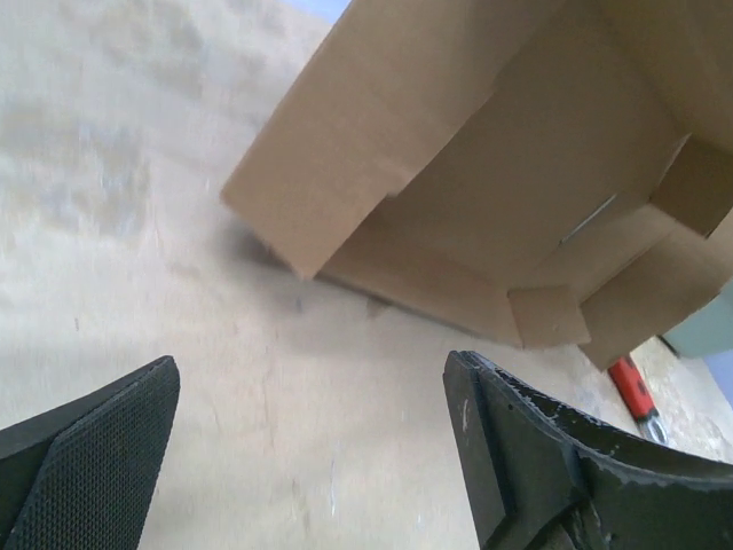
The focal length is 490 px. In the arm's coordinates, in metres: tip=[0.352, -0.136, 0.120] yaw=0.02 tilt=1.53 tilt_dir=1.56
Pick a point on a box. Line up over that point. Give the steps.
Box: pixel (507, 154)
Going straight down, the gripper lands at: (197, 461)
Offset right in the image ≈ 0.136 m
Offset up in the image ≈ 0.195 m
Image right, in the arm's axes = (cos(yaw), sin(yaw)) = (cos(0.02), sin(0.02)) = (1.000, 0.020)
Image up, in the arm's axes = (-sin(yaw), cos(yaw)) = (-0.020, 1.000)
Move = offset right · image right + offset up · image up = 0.136 · (1.000, 0.020) + 0.195 · (-0.020, 1.000) = (0.132, 0.198) m
Target = tip + move = (0.352, -0.136) + (0.132, 0.198) = (0.484, 0.062) m
Distance to move = √(0.132² + 0.198²) = 0.238 m
Lined up already (within 0.02 m)? 0.238 ≥ 0.02, so no
